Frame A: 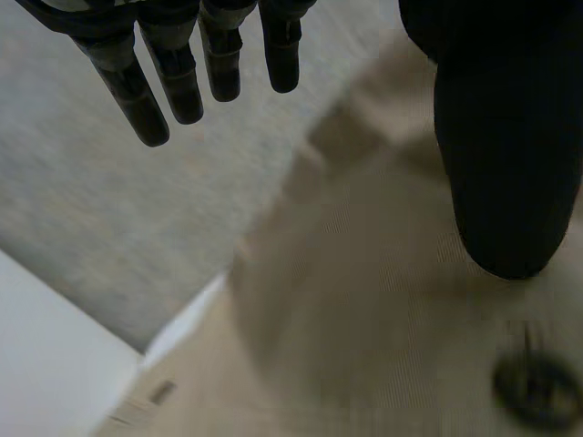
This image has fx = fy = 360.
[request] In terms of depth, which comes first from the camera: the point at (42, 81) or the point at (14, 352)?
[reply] the point at (14, 352)
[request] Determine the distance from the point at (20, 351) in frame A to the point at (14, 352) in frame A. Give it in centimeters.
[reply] about 0.6 cm
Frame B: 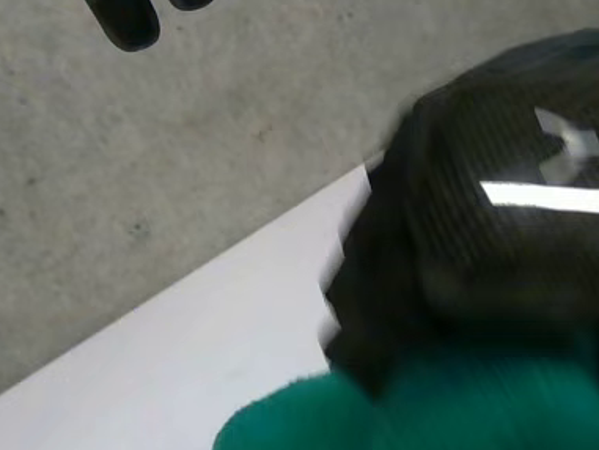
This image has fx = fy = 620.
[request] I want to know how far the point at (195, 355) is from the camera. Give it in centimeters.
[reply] about 53.0 cm
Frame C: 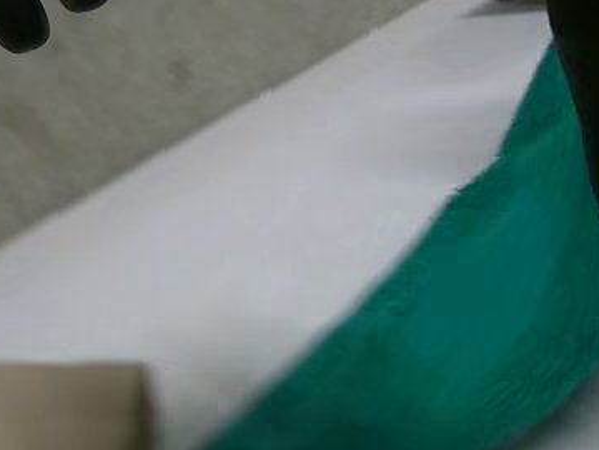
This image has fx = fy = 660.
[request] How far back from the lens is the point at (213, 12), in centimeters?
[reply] about 72.5 cm
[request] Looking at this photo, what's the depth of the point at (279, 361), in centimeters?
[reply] about 26.7 cm
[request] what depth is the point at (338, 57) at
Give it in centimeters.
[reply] about 79.7 cm
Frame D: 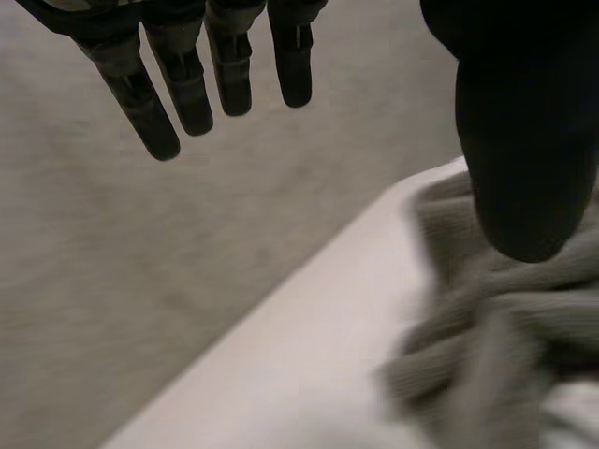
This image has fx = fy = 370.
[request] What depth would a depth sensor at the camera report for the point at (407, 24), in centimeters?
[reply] about 109.0 cm
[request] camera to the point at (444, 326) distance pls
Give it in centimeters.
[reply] about 34.3 cm
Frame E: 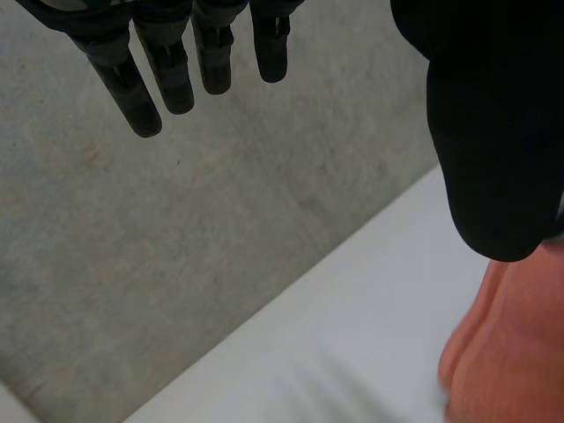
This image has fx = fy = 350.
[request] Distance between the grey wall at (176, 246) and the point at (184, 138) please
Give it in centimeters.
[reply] about 19.9 cm
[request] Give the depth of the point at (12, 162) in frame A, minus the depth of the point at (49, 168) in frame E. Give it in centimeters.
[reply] -11.8 cm
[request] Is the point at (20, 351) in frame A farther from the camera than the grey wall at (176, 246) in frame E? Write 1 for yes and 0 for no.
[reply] 0
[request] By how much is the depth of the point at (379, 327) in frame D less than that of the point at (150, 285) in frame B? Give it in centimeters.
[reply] 32.3 cm
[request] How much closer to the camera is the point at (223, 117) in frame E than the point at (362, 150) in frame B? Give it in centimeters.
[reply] 26.7 cm
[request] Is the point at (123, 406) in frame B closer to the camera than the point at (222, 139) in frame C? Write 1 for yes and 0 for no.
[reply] 1
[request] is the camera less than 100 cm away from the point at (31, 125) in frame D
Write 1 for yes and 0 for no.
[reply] 1
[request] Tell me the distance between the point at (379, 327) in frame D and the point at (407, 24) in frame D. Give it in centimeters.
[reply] about 102.5 cm
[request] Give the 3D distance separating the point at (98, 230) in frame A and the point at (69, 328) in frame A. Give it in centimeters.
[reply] about 13.4 cm
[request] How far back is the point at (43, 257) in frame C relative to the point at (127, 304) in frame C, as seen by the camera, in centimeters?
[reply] about 15.5 cm
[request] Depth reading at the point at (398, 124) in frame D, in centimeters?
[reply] about 100.3 cm
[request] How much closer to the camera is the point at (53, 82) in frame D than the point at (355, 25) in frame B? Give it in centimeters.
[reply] 34.5 cm
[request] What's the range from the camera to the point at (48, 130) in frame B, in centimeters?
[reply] about 64.1 cm
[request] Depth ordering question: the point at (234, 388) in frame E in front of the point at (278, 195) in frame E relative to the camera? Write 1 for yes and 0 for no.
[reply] 1
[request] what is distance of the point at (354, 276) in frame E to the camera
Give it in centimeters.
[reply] about 54.7 cm
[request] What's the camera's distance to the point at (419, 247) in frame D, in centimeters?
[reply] about 51.4 cm
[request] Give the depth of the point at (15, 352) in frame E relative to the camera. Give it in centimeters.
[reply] about 56.0 cm
